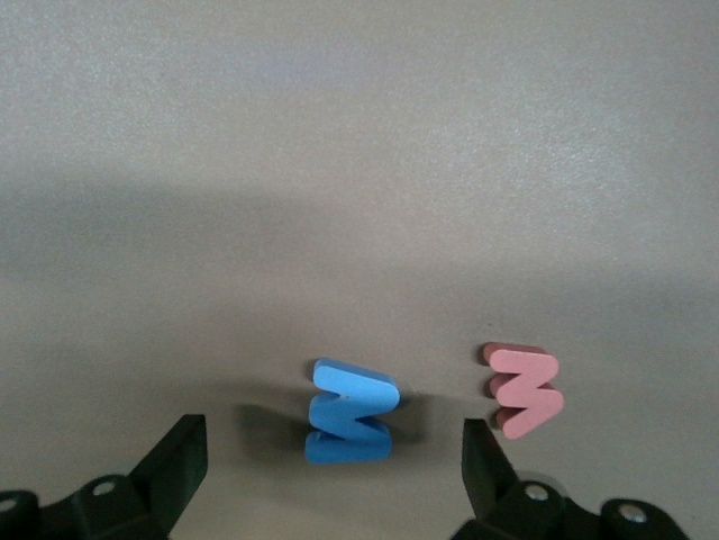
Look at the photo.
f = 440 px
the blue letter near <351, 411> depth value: 15.4 centimeters
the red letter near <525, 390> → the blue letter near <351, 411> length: 6.3 centimeters
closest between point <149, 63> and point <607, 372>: point <149, 63>
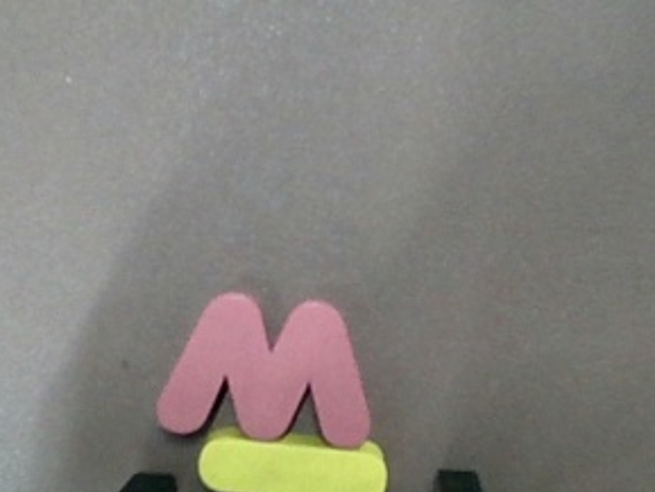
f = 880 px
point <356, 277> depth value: 15.5 centimeters
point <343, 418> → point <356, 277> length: 2.4 centimeters
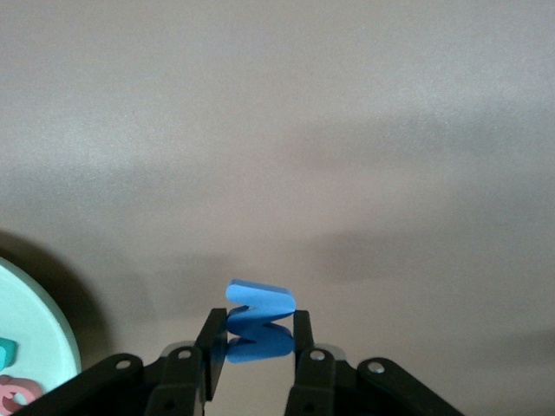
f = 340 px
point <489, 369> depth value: 26.7 centimeters
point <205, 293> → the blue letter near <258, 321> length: 11.2 centimeters
